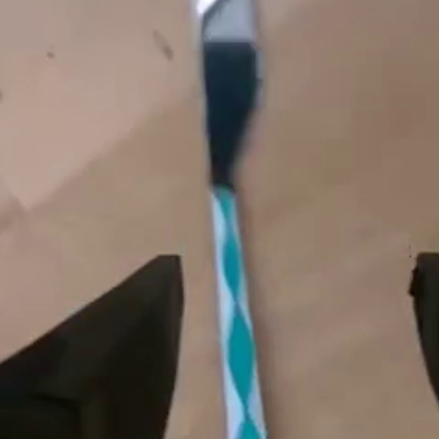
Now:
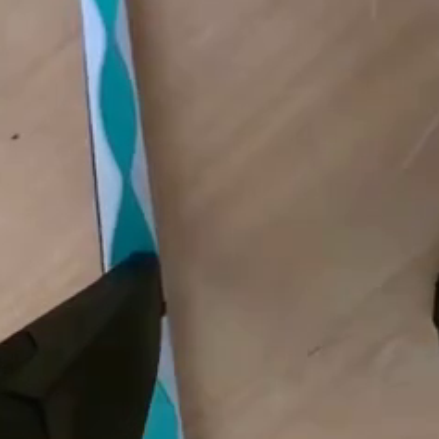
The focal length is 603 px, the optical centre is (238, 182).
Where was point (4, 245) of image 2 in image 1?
hidden
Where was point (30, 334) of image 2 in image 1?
on the gripper
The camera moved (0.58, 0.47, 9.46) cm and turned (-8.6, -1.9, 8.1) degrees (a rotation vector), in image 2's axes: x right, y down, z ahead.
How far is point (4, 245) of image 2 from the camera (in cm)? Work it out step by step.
Match in image 1: hidden, so can't triangulate
Depth by eye ~ 11.4 cm
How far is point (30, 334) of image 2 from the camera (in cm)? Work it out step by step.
Match in image 1: it moves with the camera, so can't triangulate
Depth by eye ~ 7.3 cm
